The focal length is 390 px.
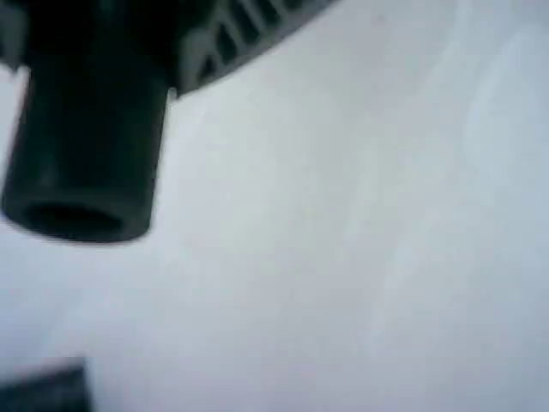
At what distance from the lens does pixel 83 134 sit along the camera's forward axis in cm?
6.9

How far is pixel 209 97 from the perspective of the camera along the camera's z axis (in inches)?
8.96

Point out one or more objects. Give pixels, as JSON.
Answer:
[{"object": "black sleeve", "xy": [86, 147]}]
